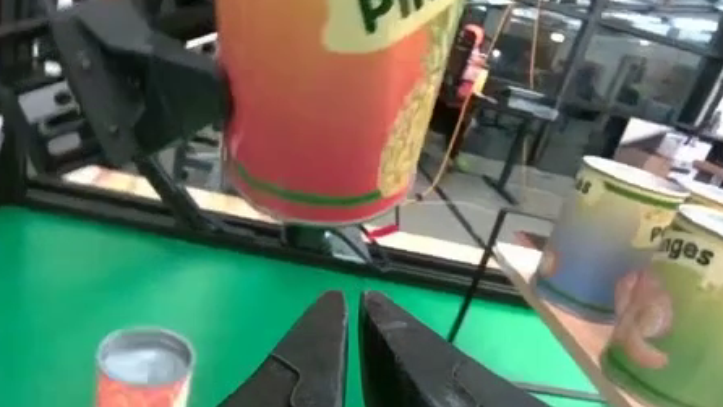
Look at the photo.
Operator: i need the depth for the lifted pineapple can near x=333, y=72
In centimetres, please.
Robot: 12.7 cm.
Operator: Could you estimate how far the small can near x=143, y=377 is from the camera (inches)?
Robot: 13.0 in.
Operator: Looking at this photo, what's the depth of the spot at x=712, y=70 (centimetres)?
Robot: 463.3 cm.
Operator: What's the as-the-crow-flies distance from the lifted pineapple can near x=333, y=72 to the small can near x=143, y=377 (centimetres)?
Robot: 28.4 cm.
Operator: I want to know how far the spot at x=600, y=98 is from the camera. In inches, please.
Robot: 184.8 in.
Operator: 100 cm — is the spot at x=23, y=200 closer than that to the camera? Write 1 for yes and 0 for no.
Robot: 1
